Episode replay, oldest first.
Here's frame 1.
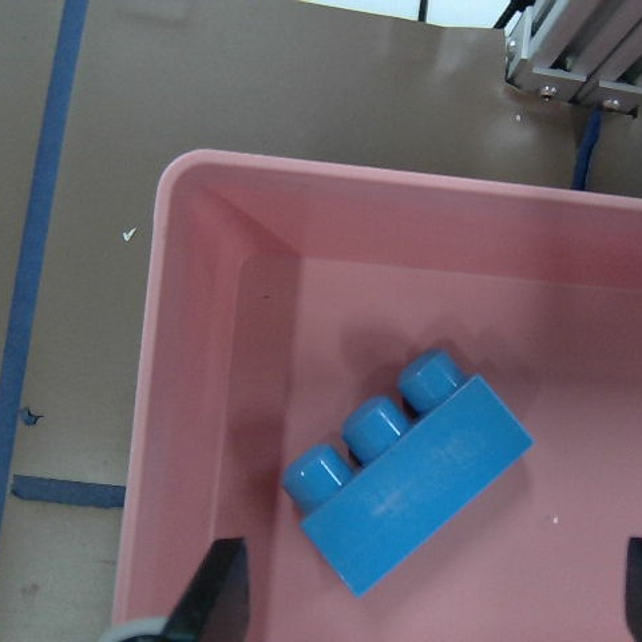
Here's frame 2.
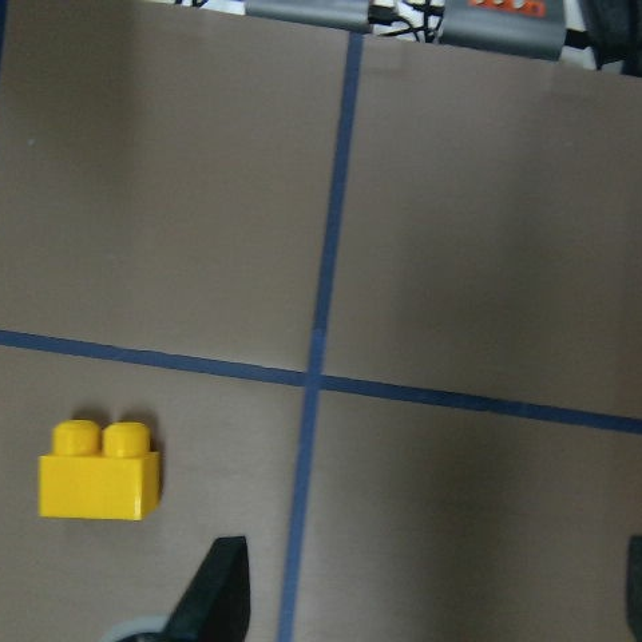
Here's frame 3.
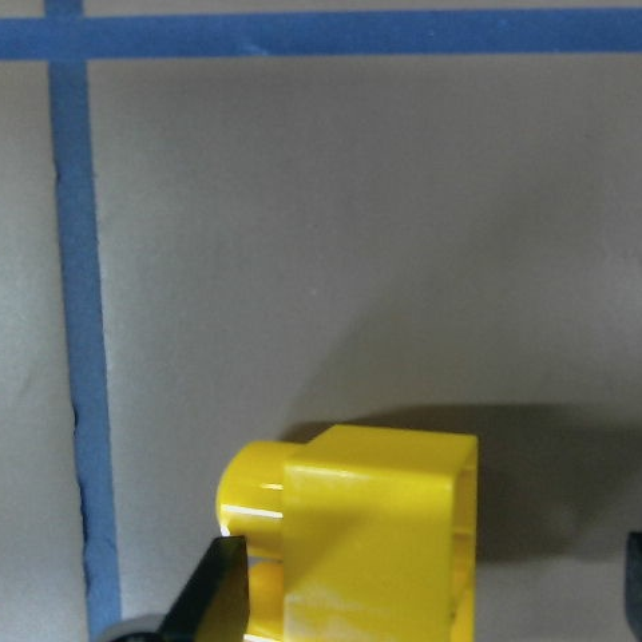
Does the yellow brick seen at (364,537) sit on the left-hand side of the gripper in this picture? Yes
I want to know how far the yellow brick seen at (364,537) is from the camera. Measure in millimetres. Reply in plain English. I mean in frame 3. It's about 131 mm away.
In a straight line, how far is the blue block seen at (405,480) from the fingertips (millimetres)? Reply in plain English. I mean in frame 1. Distance is 90 mm.
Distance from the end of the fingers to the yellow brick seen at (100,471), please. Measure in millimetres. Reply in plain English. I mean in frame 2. Looks like 294 mm.
